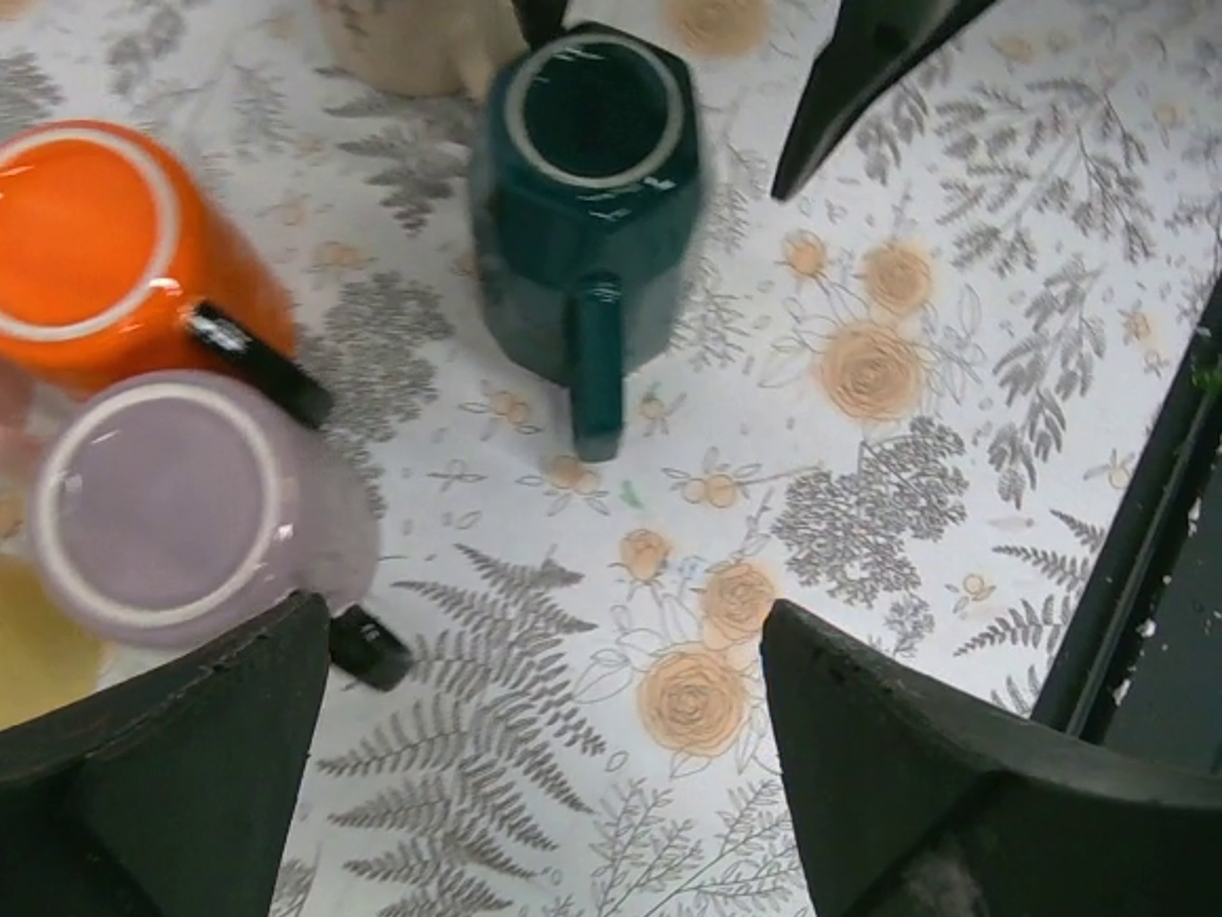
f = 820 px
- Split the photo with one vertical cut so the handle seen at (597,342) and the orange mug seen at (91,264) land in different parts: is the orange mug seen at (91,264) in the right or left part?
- Left.
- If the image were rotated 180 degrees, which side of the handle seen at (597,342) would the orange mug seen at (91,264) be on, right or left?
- Right.
